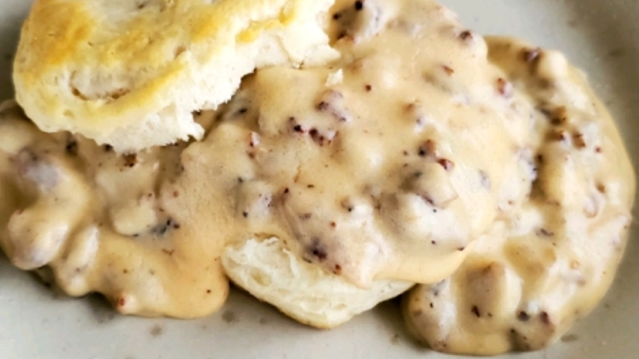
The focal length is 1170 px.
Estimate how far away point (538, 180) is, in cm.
30.2
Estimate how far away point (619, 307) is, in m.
0.30
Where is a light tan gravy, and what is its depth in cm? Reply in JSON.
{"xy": [303, 172], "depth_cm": 27.5}
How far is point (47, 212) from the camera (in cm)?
28.6
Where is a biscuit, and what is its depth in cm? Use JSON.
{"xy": [173, 27], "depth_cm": 27.7}
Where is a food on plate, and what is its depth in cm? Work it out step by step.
Position in the image: (297, 149)
Edges: (16, 89), (627, 213)
Apparent size = √((627 - 16)² + (213 - 89)²) = 623 px
Actual size ≈ 15.2 cm
Depth = focal length · actual size / apparent size = 1170 · 15.2 / 623 = 28.5 cm
